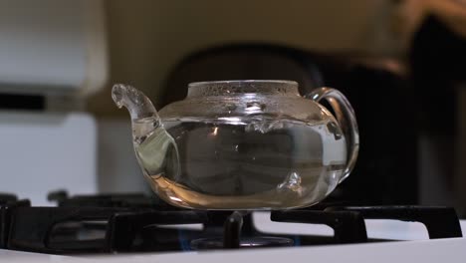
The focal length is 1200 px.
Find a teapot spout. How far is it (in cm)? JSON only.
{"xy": [137, 111], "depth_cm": 88.1}
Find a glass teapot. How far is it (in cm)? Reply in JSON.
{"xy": [243, 143], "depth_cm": 86.3}
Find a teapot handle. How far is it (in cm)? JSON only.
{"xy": [343, 121], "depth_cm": 96.6}
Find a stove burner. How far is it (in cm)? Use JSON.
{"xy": [242, 242], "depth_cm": 86.2}
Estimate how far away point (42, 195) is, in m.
1.260
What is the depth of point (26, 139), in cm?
125.8
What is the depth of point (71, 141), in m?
1.285
